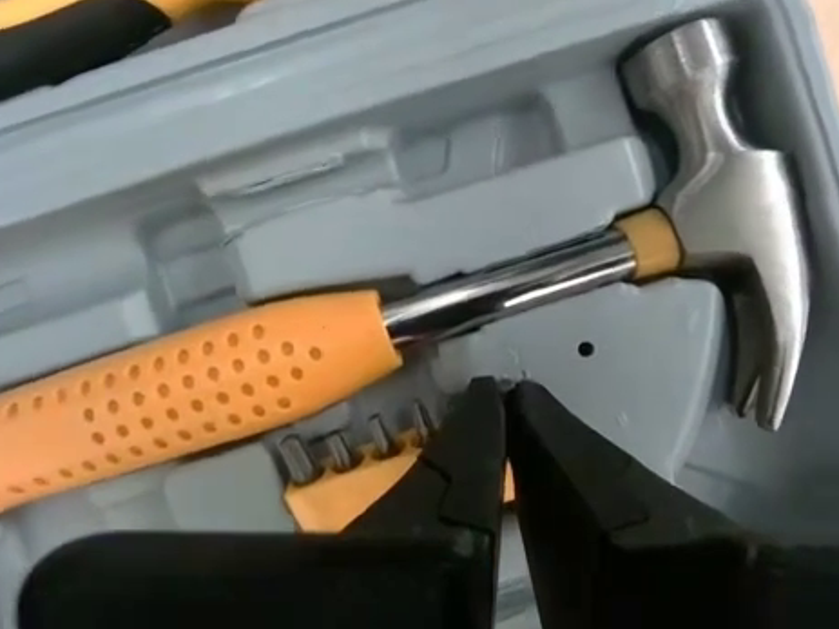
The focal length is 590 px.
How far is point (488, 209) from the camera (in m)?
0.12
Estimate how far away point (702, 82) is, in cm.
11.5
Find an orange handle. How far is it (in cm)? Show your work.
Location: (236, 376)
Edges: (111, 355), (147, 465)
Span in the image = √((147 − 111)² + (465 − 355)²) = 116 px
True span ≈ 2.3 cm
Depth = focal length × true span ÷ span in the image = 590 × 2.3 ÷ 116 = 11.7 cm
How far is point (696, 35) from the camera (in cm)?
11.4
